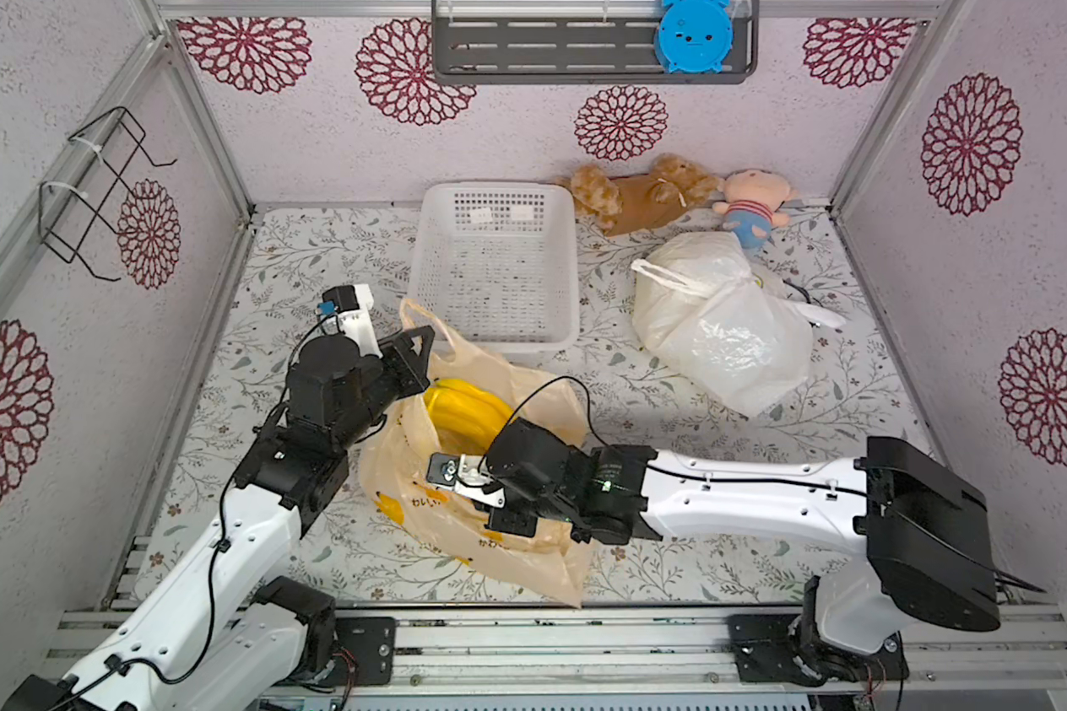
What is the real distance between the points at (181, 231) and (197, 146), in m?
0.17
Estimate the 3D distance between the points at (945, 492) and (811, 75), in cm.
80.3
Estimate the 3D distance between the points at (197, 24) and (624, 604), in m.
1.05
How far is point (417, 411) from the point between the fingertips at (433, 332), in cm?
9.7
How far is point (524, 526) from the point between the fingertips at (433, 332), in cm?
25.2
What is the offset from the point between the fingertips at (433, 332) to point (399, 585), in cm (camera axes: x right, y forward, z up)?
-4.6, 1.9, -32.8
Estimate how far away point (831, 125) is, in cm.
114.9
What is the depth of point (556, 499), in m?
0.58
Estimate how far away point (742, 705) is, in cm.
72.3
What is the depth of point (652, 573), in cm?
81.6
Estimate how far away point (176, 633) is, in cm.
44.4
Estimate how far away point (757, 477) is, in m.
0.50
